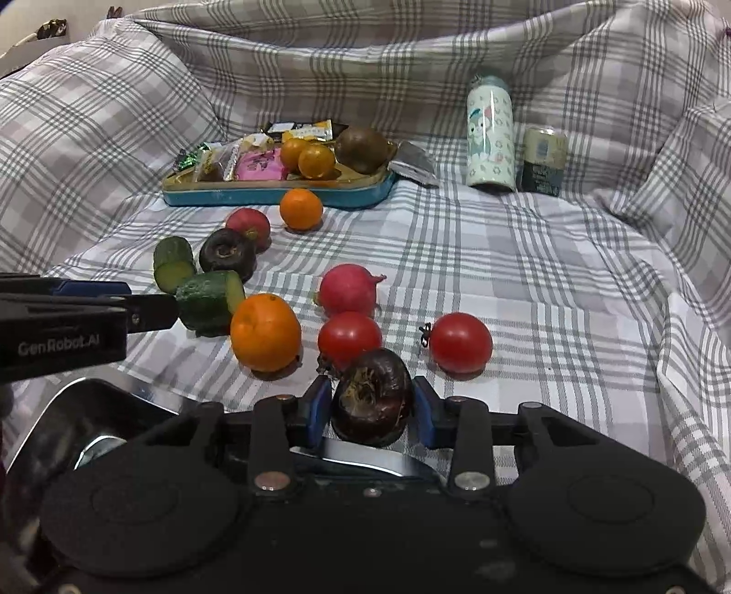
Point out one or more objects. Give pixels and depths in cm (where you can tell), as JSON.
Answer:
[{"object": "shiny metal bowl", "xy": [113, 411], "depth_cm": 15.0}, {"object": "dark water chestnut", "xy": [373, 397]}, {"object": "pink radish", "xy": [346, 289], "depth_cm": 19.8}, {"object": "orange", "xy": [265, 331], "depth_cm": 16.7}, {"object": "checked cloth", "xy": [524, 256], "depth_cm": 27.9}]

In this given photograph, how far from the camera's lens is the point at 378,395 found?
0.417ft

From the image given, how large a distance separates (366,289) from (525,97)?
0.405m

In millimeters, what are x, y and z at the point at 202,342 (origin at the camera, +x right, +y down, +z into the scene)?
(-110, 28, 198)

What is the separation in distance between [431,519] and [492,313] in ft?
0.611

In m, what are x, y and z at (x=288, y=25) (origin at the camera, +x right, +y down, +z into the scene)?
(-0.133, -0.425, 0.392)

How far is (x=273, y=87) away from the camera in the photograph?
457 mm

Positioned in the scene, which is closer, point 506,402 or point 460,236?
point 506,402

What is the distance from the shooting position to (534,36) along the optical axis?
12.20 inches

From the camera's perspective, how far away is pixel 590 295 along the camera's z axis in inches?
9.26

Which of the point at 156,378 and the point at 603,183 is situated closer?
the point at 156,378

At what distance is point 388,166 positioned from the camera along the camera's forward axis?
36.7 cm

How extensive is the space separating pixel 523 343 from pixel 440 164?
0.334 m

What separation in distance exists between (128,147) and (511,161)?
52.0 centimetres

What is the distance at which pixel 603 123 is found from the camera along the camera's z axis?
1.083 ft

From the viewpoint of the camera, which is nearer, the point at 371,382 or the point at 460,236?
the point at 371,382

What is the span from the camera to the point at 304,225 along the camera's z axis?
0.989 ft

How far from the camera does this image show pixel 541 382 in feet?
0.576
